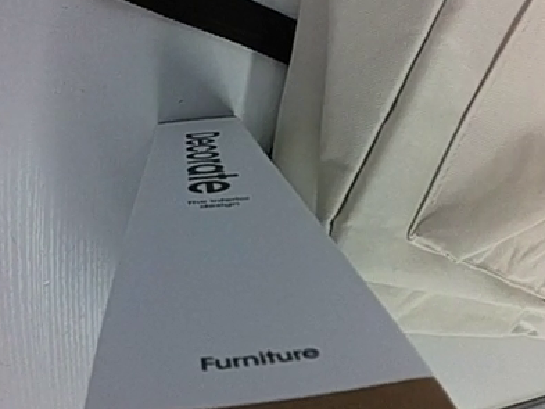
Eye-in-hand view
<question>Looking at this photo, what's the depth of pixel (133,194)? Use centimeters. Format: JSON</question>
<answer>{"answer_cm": 24.7}</answer>
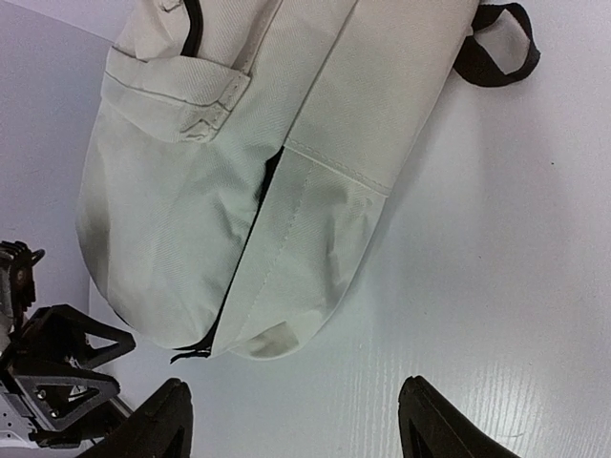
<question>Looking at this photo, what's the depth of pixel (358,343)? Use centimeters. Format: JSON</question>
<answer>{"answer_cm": 21.9}</answer>
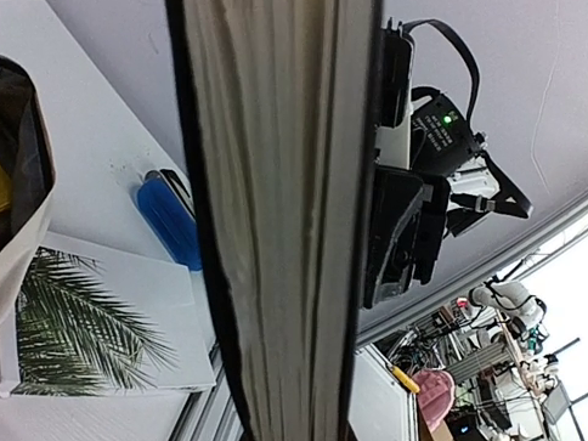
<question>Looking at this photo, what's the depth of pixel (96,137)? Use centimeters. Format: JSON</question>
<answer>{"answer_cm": 61.0}</answer>
